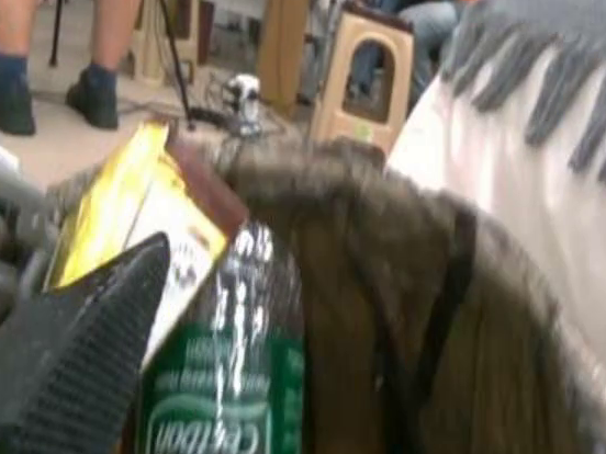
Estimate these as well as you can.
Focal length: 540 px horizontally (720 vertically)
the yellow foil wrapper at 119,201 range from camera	0.201 m
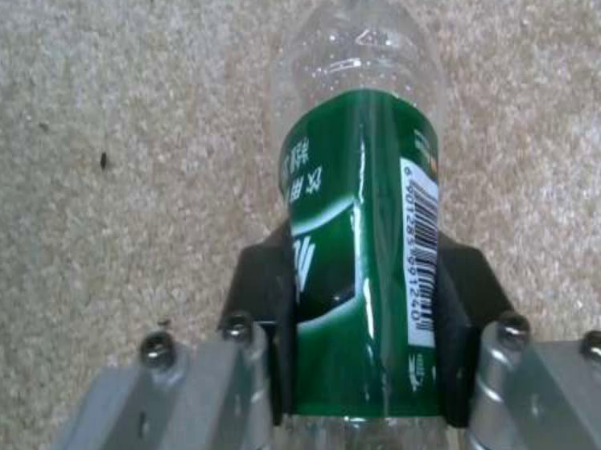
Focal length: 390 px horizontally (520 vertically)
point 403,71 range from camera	0.119 m
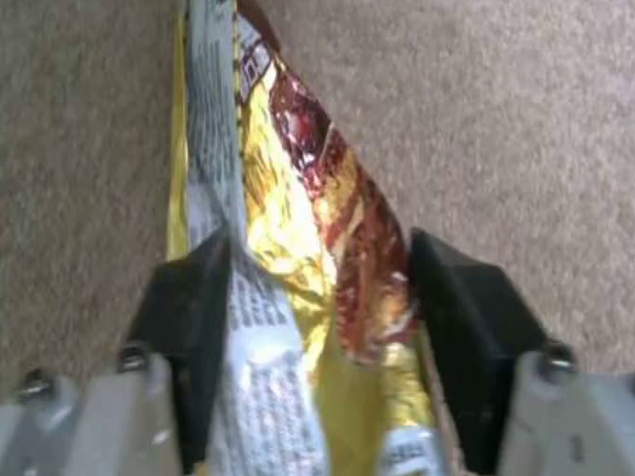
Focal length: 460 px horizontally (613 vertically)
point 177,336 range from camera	0.088 m
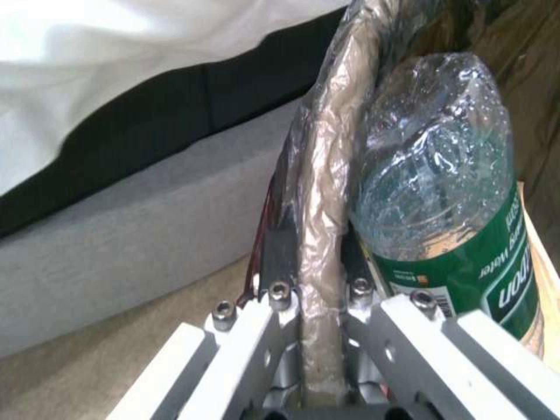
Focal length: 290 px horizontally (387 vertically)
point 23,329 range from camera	0.352 m
